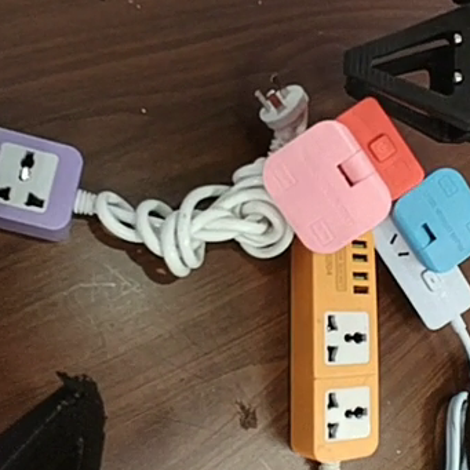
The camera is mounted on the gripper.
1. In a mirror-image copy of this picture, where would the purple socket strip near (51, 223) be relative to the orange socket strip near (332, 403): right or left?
right
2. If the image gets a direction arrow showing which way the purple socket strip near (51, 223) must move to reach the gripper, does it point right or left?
right
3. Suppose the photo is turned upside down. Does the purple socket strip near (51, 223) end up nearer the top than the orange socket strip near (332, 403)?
no
